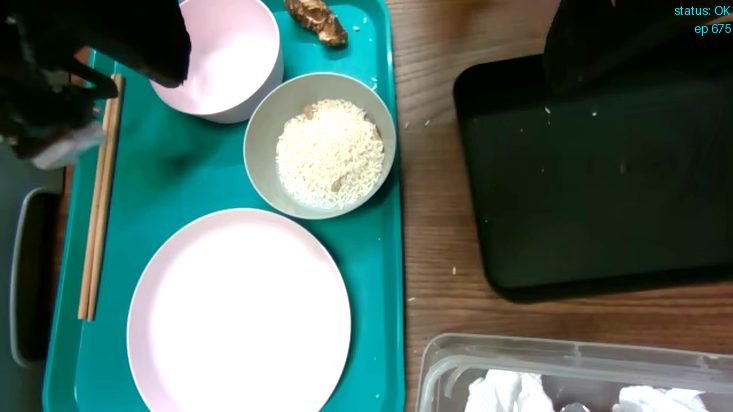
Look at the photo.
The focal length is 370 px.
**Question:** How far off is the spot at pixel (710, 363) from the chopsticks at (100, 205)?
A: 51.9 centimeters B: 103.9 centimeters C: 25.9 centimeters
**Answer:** A

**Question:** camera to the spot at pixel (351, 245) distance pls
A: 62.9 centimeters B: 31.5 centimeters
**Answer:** B

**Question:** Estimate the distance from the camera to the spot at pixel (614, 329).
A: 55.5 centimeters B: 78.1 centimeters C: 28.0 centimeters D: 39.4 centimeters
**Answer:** C

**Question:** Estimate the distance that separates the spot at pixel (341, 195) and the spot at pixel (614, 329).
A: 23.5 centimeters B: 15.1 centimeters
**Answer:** A

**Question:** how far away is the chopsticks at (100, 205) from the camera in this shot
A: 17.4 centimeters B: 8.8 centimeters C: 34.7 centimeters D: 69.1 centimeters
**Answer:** C

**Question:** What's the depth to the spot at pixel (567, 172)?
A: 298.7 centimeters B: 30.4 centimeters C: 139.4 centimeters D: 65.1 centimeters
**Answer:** B

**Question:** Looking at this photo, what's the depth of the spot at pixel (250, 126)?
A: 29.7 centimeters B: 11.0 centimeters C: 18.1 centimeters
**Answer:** A

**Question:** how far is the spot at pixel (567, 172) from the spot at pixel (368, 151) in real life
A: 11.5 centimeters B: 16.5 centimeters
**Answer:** B

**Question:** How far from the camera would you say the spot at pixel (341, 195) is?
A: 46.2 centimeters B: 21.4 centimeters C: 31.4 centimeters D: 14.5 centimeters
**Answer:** C

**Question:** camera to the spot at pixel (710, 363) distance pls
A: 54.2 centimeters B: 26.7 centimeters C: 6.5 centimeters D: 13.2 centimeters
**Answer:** B

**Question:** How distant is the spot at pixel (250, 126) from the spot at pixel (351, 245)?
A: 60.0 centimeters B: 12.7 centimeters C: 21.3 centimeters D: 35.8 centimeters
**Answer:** B

